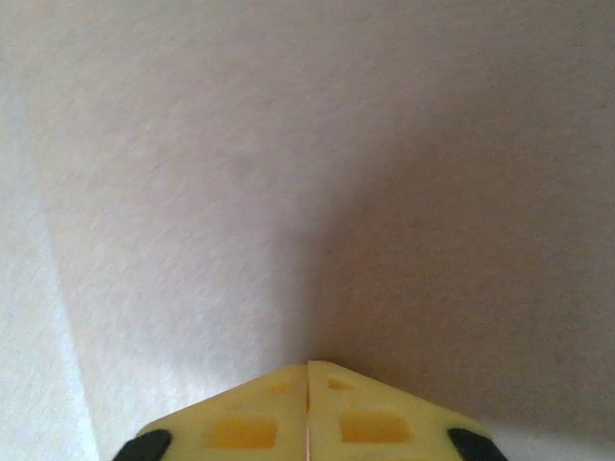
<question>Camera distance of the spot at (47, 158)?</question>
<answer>0.102 metres</answer>
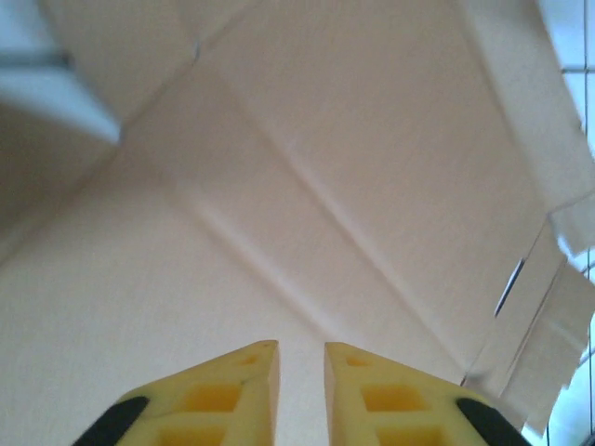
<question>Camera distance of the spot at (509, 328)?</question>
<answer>0.304 metres</answer>
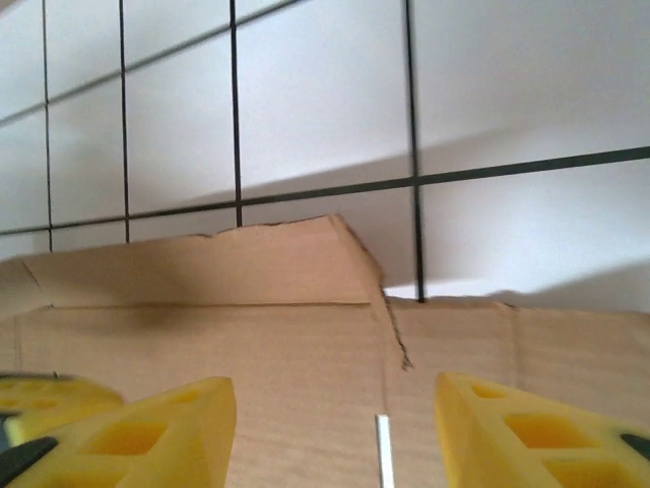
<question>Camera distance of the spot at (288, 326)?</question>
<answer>0.205 metres</answer>
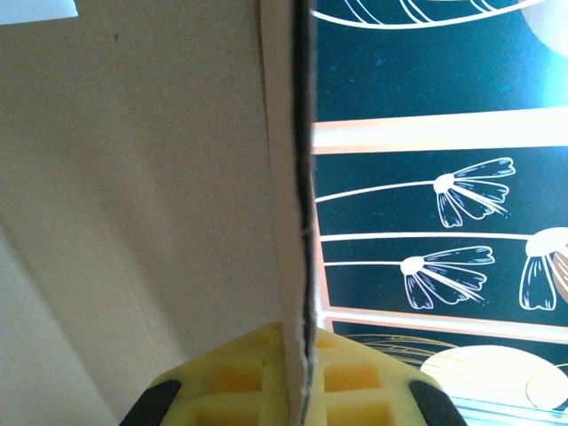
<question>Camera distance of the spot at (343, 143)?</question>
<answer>0.430 metres</answer>
